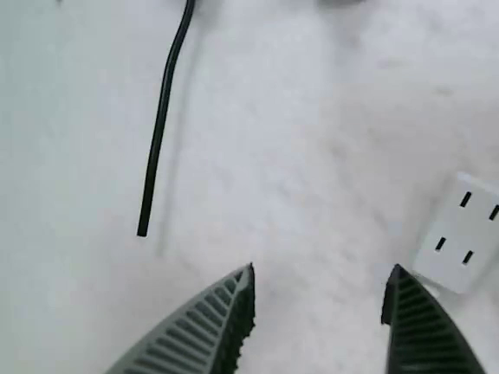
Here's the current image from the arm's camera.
Please report the distance between the lens and the twin-outlet block at pixel (463,235). (in cm)
It's about 17.2 centimeters away.
Could you tell me how long the twin-outlet block at pixel (463,235) is in the real world, in cm?
Roughly 4.8 centimeters.
